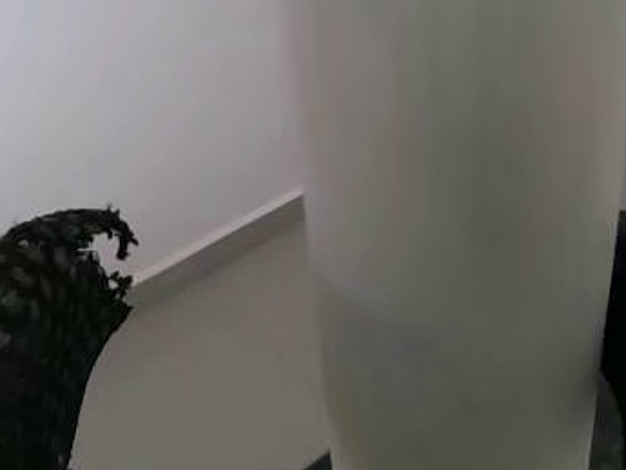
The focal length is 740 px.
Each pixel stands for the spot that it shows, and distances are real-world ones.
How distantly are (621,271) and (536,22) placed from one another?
38 millimetres

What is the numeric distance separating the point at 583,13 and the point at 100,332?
6.4 cm

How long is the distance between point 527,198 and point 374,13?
2.2 cm

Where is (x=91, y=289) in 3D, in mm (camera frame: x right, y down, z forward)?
(-27, 6, 88)

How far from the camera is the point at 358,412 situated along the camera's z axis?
86mm

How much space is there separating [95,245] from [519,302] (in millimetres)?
50

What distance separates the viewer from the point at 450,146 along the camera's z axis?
0.065 metres

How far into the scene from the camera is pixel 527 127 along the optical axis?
0.065m

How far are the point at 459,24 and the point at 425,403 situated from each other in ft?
0.132

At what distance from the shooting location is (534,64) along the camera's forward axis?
6.2 cm

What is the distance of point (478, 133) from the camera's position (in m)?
0.064

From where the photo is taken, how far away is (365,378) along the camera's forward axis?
0.082 m

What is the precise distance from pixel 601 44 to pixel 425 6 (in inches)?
0.66

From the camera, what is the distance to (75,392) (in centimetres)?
8.0

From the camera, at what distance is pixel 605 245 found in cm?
7.5

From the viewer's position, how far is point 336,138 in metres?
0.071

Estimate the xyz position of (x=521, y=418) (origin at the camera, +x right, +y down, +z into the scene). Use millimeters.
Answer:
(22, 19, 79)

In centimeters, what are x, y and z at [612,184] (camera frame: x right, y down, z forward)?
(2.9, -0.5, 7.2)
